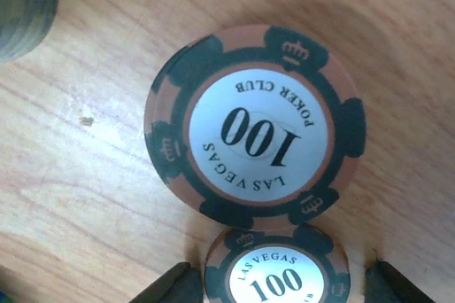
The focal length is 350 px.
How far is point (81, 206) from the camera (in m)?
0.090
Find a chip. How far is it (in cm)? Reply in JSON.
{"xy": [256, 117], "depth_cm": 6.3}
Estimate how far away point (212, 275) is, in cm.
8.9
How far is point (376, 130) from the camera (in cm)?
8.0
